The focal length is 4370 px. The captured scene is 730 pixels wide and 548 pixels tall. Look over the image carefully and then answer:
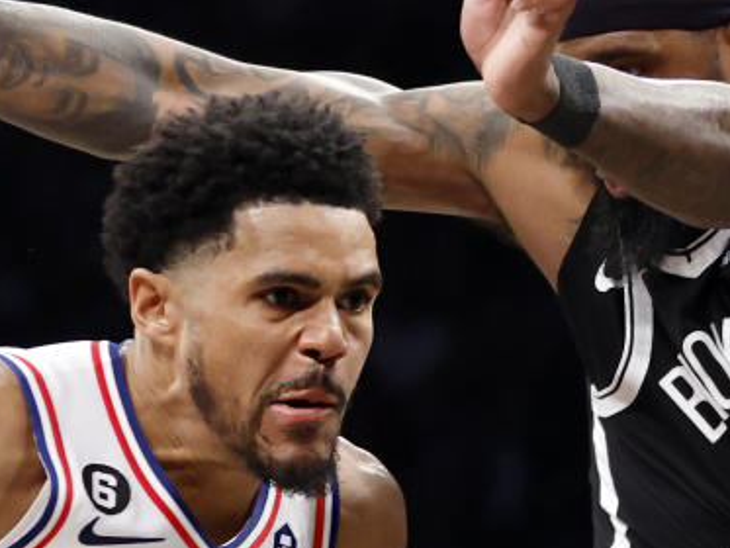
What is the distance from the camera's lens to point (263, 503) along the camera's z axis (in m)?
6.46

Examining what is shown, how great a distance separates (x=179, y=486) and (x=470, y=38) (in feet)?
4.03

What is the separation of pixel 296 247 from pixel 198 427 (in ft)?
1.08

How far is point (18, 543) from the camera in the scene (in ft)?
19.5

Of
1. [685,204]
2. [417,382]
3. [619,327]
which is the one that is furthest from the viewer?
[417,382]

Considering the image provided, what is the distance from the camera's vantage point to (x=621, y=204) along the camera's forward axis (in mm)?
6694

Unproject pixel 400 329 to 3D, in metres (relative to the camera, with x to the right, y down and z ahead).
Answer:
(0.16, 0.25, 19.93)

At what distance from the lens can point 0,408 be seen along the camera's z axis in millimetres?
6006

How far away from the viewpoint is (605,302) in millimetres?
6673

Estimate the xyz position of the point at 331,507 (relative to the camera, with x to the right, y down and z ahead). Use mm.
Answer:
(-50, 351, 6566)

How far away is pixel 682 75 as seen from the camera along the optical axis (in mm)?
6377

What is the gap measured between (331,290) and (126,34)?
1.56m

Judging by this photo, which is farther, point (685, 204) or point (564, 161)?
point (564, 161)

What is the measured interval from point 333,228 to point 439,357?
1360 cm

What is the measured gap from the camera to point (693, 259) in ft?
21.3

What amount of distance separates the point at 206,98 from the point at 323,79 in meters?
0.34

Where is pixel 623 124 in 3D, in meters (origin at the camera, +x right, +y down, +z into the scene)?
(0.31, -0.18, 5.27)

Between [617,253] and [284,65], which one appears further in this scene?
[284,65]

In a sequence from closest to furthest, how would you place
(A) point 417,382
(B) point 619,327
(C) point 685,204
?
(C) point 685,204 < (B) point 619,327 < (A) point 417,382

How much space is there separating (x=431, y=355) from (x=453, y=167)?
12427 mm

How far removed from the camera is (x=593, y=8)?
647 centimetres

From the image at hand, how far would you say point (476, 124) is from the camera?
7.32 m

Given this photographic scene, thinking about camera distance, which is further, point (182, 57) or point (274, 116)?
point (182, 57)
